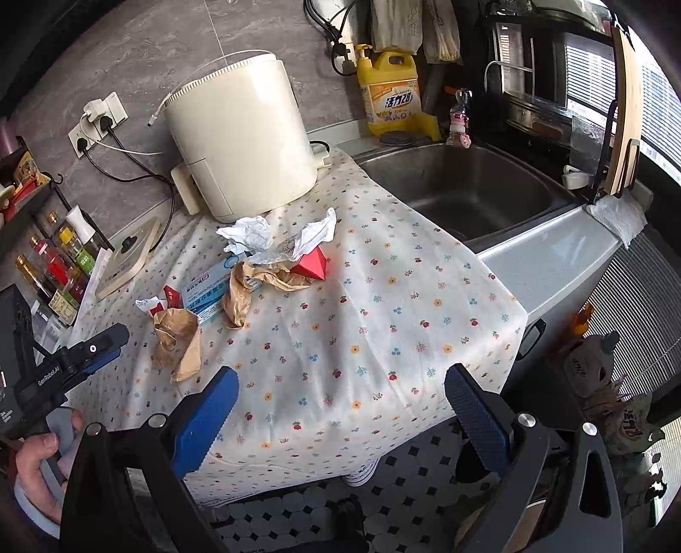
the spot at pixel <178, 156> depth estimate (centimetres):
47.4
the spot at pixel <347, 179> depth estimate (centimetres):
40.4
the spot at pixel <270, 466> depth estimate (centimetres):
23.3
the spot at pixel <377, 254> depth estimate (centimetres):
27.9
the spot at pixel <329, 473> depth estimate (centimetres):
28.2
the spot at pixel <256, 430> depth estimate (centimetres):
19.4
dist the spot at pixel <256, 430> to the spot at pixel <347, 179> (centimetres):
37.8
